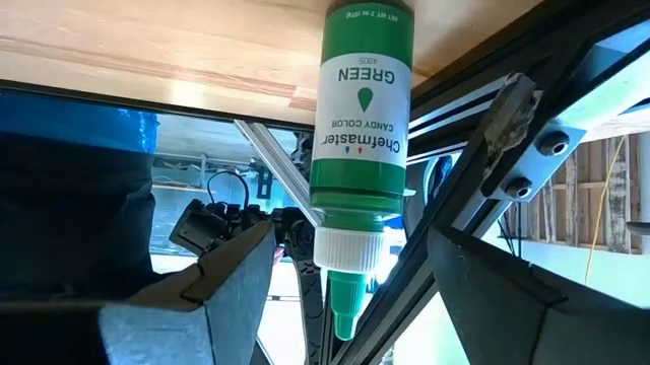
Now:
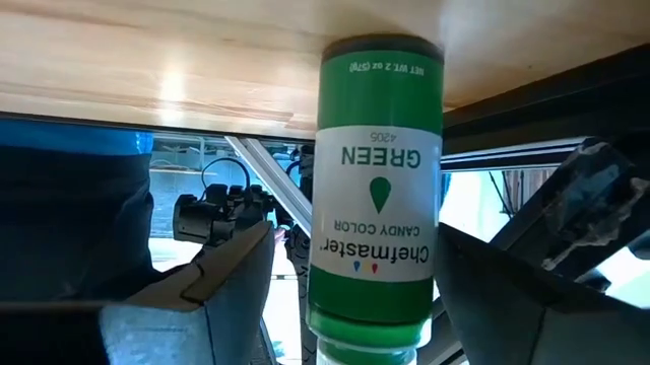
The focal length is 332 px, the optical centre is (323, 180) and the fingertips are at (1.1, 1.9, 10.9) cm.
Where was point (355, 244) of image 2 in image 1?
[347, 134]
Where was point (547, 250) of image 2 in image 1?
[487, 161]
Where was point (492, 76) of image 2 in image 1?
[447, 38]
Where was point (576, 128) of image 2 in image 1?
[505, 69]
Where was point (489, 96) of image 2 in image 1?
[448, 63]
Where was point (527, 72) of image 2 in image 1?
[472, 33]
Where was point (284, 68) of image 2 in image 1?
[295, 31]
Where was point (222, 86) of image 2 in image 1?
[237, 50]
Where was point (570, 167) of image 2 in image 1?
[500, 97]
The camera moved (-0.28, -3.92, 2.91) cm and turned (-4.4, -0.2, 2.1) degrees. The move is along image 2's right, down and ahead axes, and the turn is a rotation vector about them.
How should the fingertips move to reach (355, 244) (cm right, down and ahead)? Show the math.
Same point in image 1: (347, 134)
Lens distortion: small
Corrected for the turn = (347, 134) rotated by (4.4, 0.2, -2.1) degrees = (346, 107)
Parallax in y = 107 - 244 = -137 px
Pixels from centre = 107 - 180 = -73 px
Depth = (focal length * move down - pixels from centre * move ahead) / parallax = (332 * (-3.92) - (-73) * 2.91) / (-137) = (-1301.44 - (-212.43)) / (-137) = -1089.01 / (-137) = 7.9 cm
Right of the camera = (x - centre x) * depth / focal length = (355 - 323) * 7.9 / 332 = 0.8 cm
Down from the camera = (y - centre y) * depth / focal length = (244 - 180) * 7.9 / 332 = 1.5 cm
From the fingertips = (right, down, depth) - fingertips = (0.8, 1.5, 7.9) - (1.1, 1.9, 10.9) = (-0.3, -0.4, -3.0) cm
Is that point where the fingertips would close? maybe
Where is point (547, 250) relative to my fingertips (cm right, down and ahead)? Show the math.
Same point in image 1: (487, 161)
Lens distortion: small
Corrected for the turn = (487, 161) rotated by (4.4, 0.2, -2.1) degrees = (488, 129)
Parallax in y = 129 - 250 = -121 px
Pixels from centre = 129 - 180 = -51 px
Depth = (focal length * move down - pixels from centre * move ahead) / parallax = (332 * (-3.92) - (-51) * 2.91) / (-121) = (-1301.44 - (-148.41)) / (-121) = -1153.03 / (-121) = 9.5 cm
Right of the camera = (x - centre x) * depth / focal length = (547 - 323) * 9.5 / 332 = 6.4 cm
Down from the camera = (y - centre y) * depth / focal length = (250 - 180) * 9.5 / 332 = 2.0 cm
From the fingertips = (right, down, depth) - fingertips = (6.4, 2.0, 9.5) - (1.1, 1.9, 10.9) = (5.3, 0.1, -1.4) cm
Is that point where the fingertips would close? no
